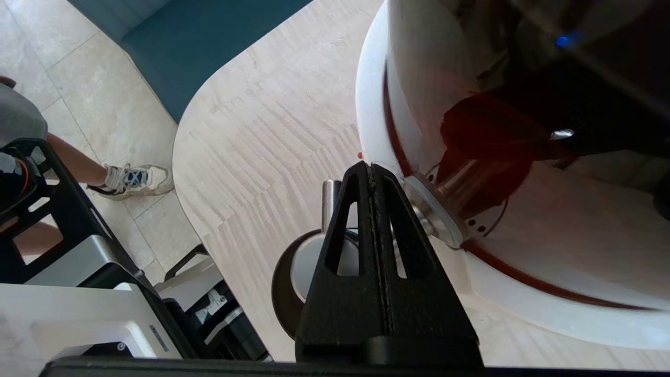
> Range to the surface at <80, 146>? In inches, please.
~53.9 inches
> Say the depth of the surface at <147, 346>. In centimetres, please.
~38.6 centimetres
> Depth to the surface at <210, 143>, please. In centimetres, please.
~43.0 centimetres
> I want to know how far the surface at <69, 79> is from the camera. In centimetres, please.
~148.2 centimetres
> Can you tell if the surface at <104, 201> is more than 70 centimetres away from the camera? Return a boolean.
true
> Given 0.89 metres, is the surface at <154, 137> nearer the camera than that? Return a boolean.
false
